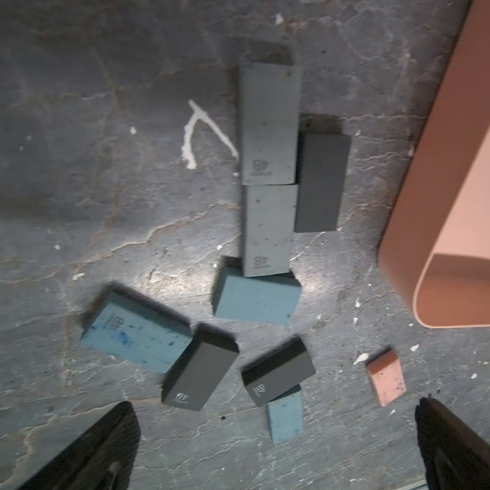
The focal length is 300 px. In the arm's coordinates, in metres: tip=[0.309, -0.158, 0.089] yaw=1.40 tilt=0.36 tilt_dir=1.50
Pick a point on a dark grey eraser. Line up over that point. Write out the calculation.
Dark grey eraser: pixel (325, 149)
Spot straight below the gripper: (232, 302)
Offset right in the picture ≈ 0.047 m
Offset up in the picture ≈ 0.069 m
Picture right, in the arm's axes = (cos(yaw), sin(yaw)) = (cos(1.40), sin(1.40)) = (0.170, 0.985)
Picture up, in the arm's axes = (-sin(yaw), cos(yaw)) = (-0.985, 0.170)
Move = offset right · picture right + offset up · picture up = 0.047 · (0.170, 0.985) + 0.069 · (-0.985, 0.170) = (-0.060, 0.058) m
New position = tip + move = (0.309, -0.158) + (-0.060, 0.058) = (0.249, -0.100) m
Length of the move = √((-0.060)² + 0.058²) = 0.083 m
Lined up before moving (within 0.02 m)? 0.083 ≥ 0.02, so no
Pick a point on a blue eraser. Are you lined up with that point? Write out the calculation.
Blue eraser: pixel (128, 331)
Spot straight below the gripper: (232, 302)
Offset right in the picture ≈ -0.050 m
Offset up in the picture ≈ -0.004 m
Picture right, in the arm's axes = (cos(yaw), sin(yaw)) = (cos(1.40), sin(1.40)) = (0.170, 0.985)
Picture up, in the arm's axes = (-sin(yaw), cos(yaw)) = (-0.985, 0.170)
Move = offset right · picture right + offset up · picture up = -0.050 · (0.170, 0.985) + (-0.004) · (-0.985, 0.170) = (-0.005, -0.050) m
New position = tip + move = (0.309, -0.158) + (-0.005, -0.050) = (0.304, -0.208) m
Length of the move = √((-0.005)² + (-0.050)²) = 0.050 m
Lined up (within 0.02 m)? 0.050 ≥ 0.02, so no
